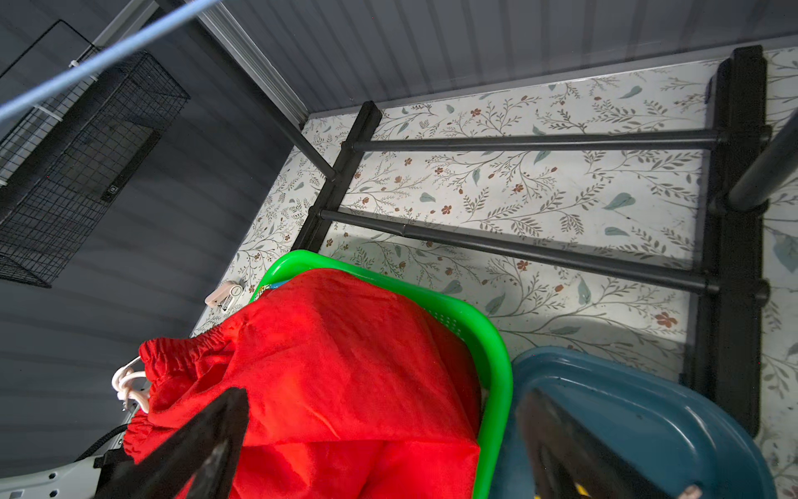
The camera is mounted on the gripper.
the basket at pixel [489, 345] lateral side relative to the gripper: Right.
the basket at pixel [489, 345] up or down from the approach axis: Down.
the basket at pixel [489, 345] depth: 9.9 in.
